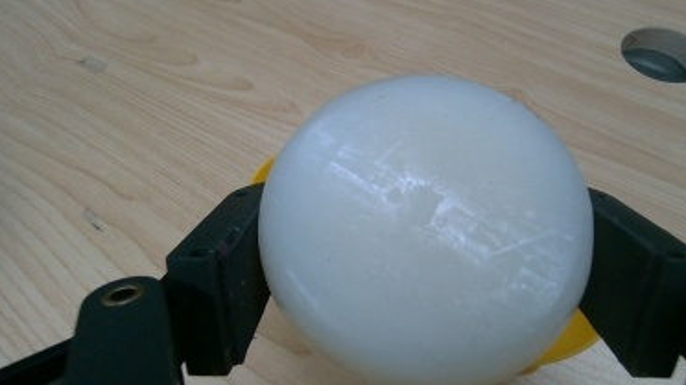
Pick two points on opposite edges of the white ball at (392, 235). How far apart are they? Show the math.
Physical size ≈ 6.2 cm
Endpoints: (260, 235), (591, 235)
Size in pixels = 591 − 260 = 331 px
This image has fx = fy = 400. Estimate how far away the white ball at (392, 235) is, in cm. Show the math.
Depth = focal length × physical size ÷ size in pixels = 400 × 6.2 ÷ 331 = 7.5 cm
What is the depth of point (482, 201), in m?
0.071
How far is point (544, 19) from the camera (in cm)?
27.0
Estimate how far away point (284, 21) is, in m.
0.282
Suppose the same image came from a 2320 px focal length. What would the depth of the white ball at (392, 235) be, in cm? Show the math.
Depth = focal length × physical size ÷ size in pixels = 2320 × 6.2 ÷ 331 = 43.5 cm
